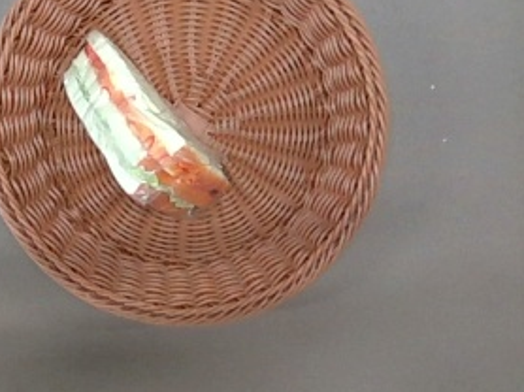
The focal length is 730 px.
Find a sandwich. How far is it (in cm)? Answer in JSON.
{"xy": [144, 127], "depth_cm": 50.4}
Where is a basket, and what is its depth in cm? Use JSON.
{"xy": [34, 202], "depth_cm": 55.5}
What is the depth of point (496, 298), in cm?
60.7
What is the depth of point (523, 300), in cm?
60.7
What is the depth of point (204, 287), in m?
0.573
